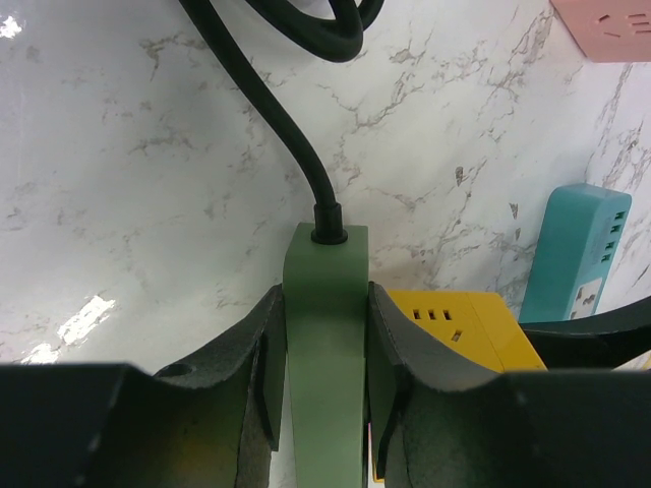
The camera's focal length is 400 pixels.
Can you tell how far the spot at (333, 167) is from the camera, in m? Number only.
0.169
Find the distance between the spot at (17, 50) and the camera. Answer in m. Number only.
0.104
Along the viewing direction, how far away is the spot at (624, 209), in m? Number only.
0.265
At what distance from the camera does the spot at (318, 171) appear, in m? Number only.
0.133
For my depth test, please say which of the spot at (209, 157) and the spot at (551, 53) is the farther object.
spot at (551, 53)
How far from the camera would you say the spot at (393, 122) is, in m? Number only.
0.177
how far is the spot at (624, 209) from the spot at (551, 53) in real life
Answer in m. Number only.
0.121
